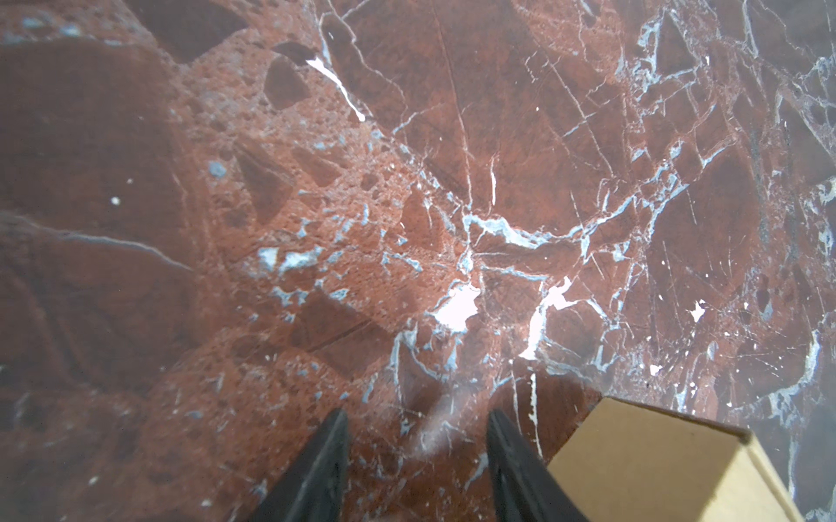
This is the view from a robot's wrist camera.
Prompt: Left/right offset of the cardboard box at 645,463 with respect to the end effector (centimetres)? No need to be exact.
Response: 8 to the right

